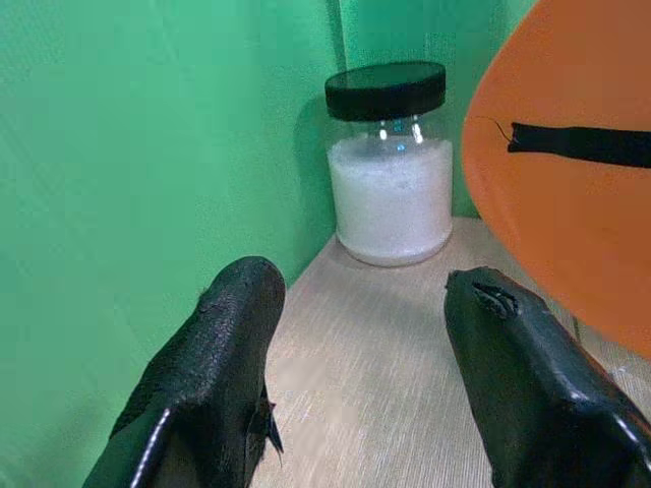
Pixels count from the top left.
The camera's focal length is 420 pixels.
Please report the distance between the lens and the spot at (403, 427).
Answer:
0.246 m
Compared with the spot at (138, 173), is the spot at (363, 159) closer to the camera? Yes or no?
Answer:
no
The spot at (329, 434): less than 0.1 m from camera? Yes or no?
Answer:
no
